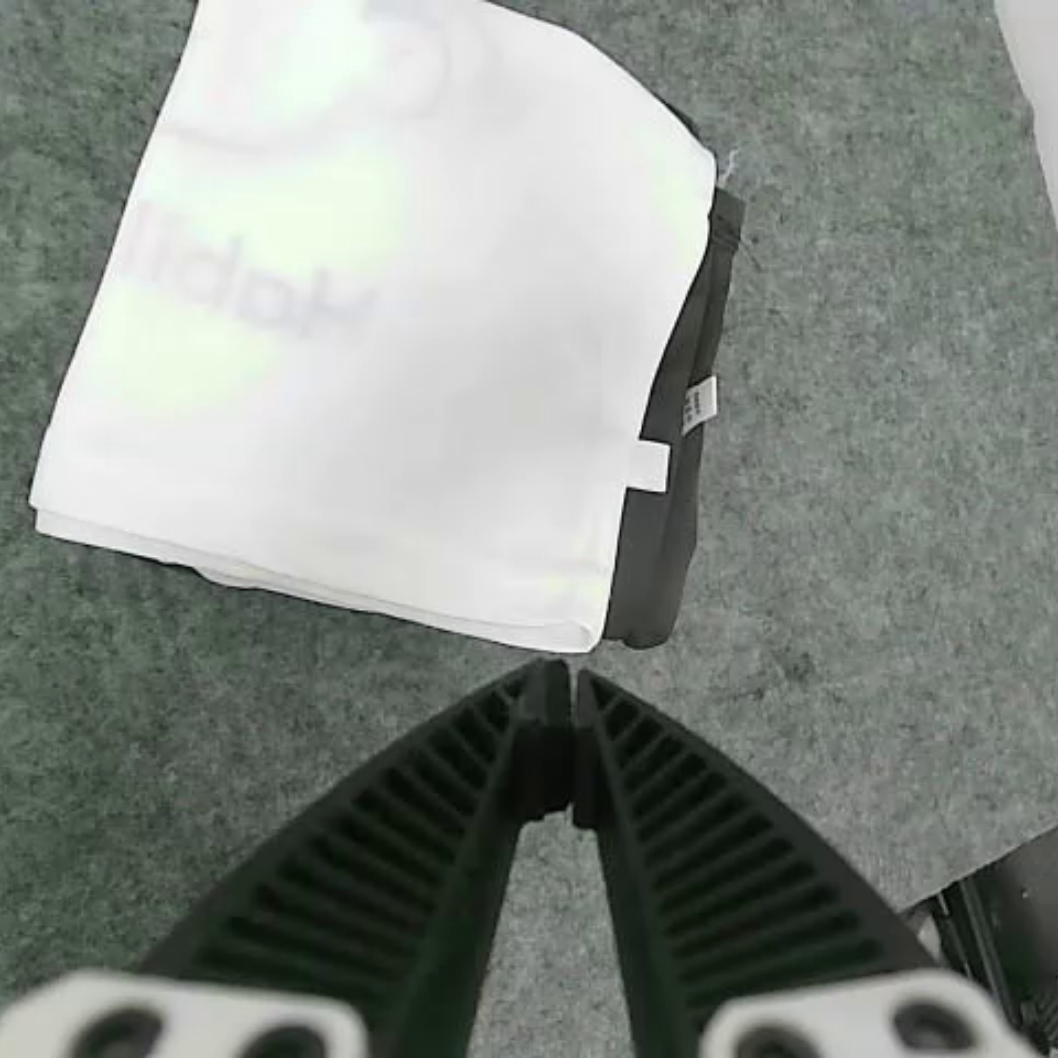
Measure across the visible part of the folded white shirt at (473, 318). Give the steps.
Actual size ≈ 16.1 cm
Edges: (116, 240), (712, 371)
Size in pixels = √((712 - 116)² + (371 - 240)²) = 610 px
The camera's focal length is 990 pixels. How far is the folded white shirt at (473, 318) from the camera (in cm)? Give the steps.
Depth = focal length · actual size / size in pixels = 990 · 16.1 / 610 = 26.1 cm
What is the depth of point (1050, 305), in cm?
44.2
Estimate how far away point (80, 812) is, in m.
0.28
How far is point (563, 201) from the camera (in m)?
0.28
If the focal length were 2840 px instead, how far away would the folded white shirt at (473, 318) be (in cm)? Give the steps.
Depth = focal length · actual size / size in pixels = 2840 · 16.1 / 610 = 75.0 cm
